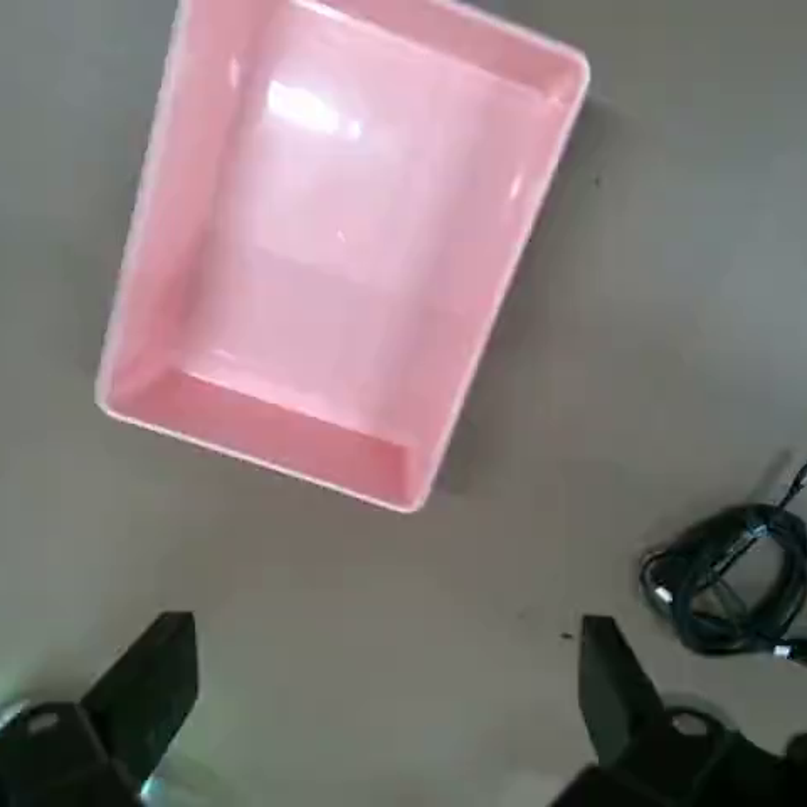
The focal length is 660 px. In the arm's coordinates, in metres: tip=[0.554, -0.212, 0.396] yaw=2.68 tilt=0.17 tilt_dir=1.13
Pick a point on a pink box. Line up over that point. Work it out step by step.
Pink box: at (353, 155)
Where the gripper would land: (422, 336)
Offset right in the image ≈ -0.052 m
Offset up in the image ≈ 0.137 m
Image right, in the arm's axes = (cos(yaw), sin(yaw)) = (cos(2.68), sin(2.68)) = (-0.895, 0.445)
Image up, in the arm's axes = (-sin(yaw), cos(yaw)) = (-0.445, -0.895)
Move = offset right × image right + offset up × image up = -0.052 × (-0.895, 0.445) + 0.137 × (-0.445, -0.895) = (-0.014, -0.146) m
Goal = tip + move = (0.554, -0.212) + (-0.014, -0.146) = (0.540, -0.358) m
Distance to move = √((-0.014)² + (-0.146)²) = 0.147 m
Lined up before moving (within 0.02 m)? 0.147 ≥ 0.02, so no
